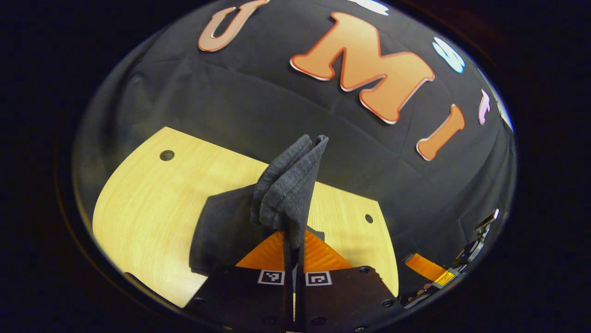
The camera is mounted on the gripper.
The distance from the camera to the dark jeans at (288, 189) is 117 mm.
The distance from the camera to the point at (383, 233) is 556 mm.
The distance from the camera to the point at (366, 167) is 490 mm.
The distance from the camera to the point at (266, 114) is 409 mm.
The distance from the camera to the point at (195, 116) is 461 mm.
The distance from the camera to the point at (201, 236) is 258 mm.
